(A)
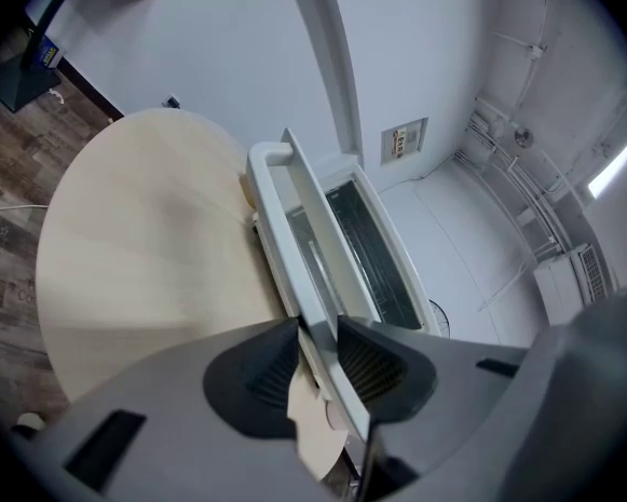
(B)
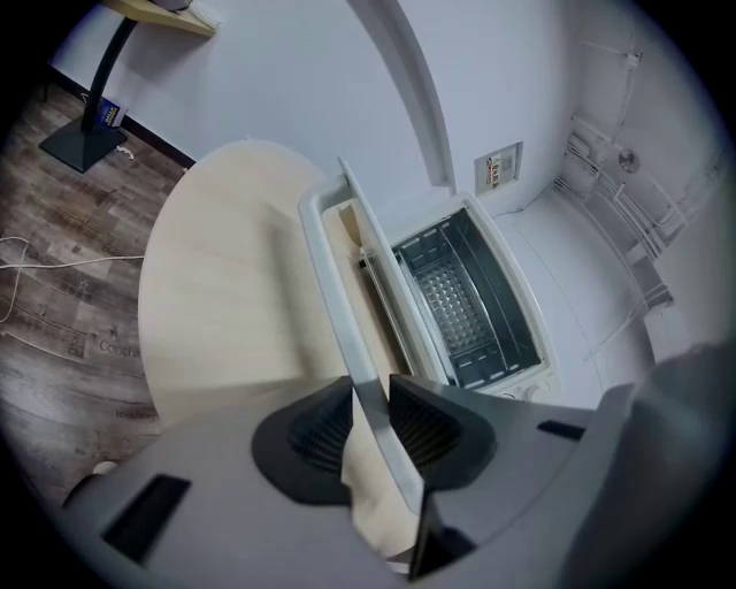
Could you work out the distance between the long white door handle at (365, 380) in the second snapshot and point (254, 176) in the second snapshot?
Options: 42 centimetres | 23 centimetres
23 centimetres

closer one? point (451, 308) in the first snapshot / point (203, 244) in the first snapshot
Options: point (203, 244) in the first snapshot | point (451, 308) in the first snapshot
point (203, 244) in the first snapshot

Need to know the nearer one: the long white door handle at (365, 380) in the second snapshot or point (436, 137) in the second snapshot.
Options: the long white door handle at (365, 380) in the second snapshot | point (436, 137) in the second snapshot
the long white door handle at (365, 380) in the second snapshot

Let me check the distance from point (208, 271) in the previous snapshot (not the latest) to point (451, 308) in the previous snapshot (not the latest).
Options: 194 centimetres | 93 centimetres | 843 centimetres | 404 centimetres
194 centimetres

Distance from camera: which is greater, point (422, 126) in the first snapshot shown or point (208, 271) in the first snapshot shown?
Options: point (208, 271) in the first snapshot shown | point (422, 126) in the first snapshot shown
point (422, 126) in the first snapshot shown

